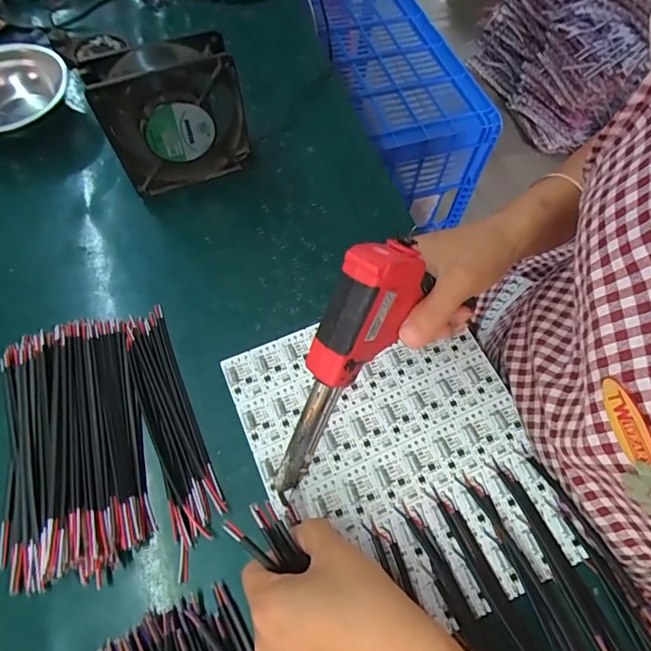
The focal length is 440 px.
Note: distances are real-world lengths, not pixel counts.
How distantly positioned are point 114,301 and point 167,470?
0.515 feet

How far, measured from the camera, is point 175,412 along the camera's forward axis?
34.1cm

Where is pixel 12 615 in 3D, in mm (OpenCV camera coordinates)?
(-204, 189, 286)

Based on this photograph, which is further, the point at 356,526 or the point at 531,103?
the point at 531,103

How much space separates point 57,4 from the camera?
49.3cm

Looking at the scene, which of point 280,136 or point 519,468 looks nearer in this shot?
point 519,468

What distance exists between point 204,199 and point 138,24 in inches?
10.71

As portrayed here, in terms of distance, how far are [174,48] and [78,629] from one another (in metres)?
0.426

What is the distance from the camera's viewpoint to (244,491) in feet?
1.074

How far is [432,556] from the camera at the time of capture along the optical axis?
0.995ft

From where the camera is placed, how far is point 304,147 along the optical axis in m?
0.469

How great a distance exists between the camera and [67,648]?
0.917 feet

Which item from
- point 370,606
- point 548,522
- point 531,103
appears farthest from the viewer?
point 531,103

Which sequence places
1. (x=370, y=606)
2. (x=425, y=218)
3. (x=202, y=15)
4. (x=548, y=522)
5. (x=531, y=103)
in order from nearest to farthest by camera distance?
(x=370, y=606) < (x=548, y=522) < (x=202, y=15) < (x=425, y=218) < (x=531, y=103)

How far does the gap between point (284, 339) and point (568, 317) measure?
0.723ft

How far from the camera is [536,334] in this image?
321mm

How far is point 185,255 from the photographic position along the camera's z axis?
41.4 centimetres

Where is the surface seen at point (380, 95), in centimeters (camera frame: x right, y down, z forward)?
(11.2, -47.0, 89.7)

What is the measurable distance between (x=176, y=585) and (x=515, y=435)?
26.7 cm

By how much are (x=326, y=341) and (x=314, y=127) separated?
1.032 feet

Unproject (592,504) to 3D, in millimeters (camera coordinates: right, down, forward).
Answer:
(156, 104, 256)

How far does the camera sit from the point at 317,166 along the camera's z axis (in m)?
0.462

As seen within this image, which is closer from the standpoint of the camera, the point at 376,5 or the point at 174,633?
the point at 174,633
